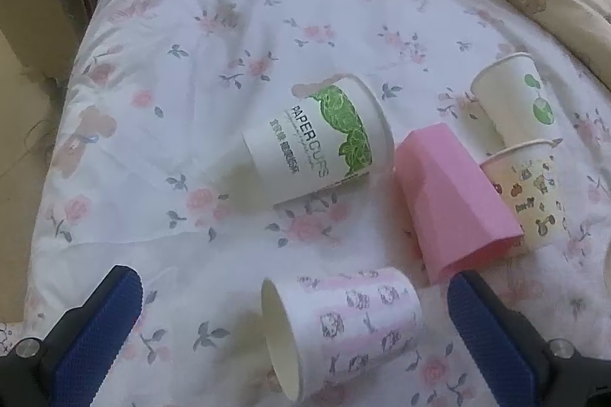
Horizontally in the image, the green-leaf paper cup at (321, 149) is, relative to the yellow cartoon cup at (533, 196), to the left.
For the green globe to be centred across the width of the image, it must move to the left.
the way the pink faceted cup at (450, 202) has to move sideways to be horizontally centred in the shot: left.
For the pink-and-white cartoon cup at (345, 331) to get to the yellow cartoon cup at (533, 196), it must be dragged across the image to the right.
